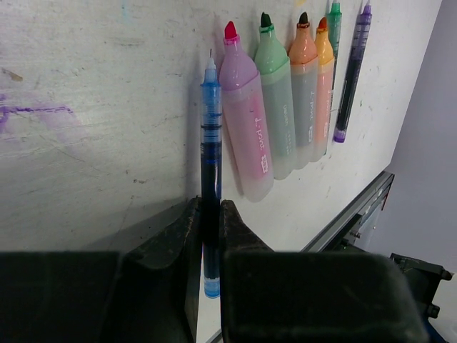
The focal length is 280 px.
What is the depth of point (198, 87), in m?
0.126
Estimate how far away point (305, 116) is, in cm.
18.4
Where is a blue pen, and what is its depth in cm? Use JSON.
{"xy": [211, 103], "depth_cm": 11.9}
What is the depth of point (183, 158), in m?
0.134
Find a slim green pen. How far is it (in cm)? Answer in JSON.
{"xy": [333, 16], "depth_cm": 18.5}
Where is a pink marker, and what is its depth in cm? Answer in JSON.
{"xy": [243, 107], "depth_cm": 13.5}
